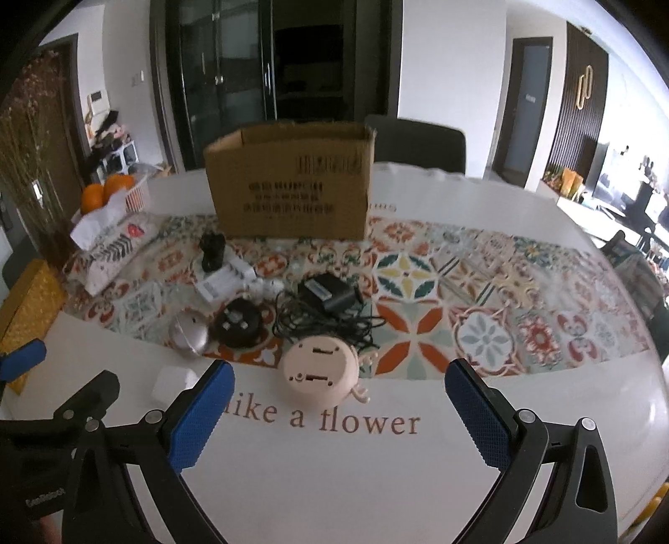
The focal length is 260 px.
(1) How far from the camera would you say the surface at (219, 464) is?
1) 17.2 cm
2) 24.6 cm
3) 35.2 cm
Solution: 1
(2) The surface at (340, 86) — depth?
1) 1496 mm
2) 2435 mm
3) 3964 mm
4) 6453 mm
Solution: 2
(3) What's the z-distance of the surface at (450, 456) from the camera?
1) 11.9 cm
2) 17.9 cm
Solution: 2
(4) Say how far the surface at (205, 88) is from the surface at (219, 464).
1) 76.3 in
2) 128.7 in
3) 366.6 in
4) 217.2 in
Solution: 1
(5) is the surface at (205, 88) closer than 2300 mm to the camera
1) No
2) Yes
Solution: 2
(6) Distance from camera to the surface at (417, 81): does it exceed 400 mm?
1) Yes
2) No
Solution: 1
